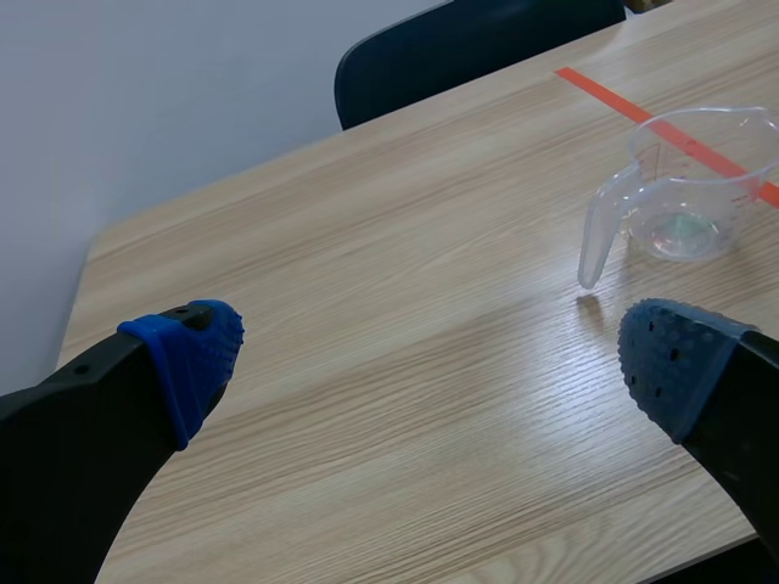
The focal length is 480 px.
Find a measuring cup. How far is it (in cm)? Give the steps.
Location: (701, 161)
Endpoints: (657, 116), (692, 259)
Size in pixels = √((692 − 657)² + (259 − 116)²) = 147 px
Actual size ≈ 11.3 cm
Distance = focal length × actual size ÷ size in pixels = 480 × 11.3 ÷ 147 = 36.9 cm
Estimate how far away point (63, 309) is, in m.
0.613
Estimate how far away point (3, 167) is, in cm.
55.0
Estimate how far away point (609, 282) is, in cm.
38.2
